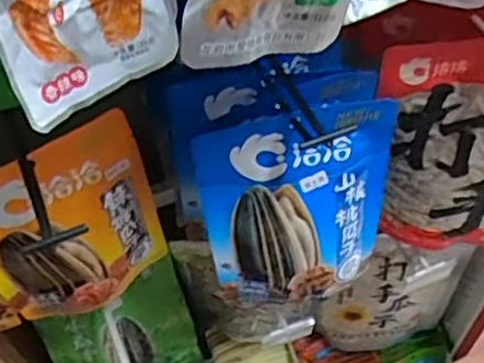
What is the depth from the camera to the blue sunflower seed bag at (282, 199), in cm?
56.0
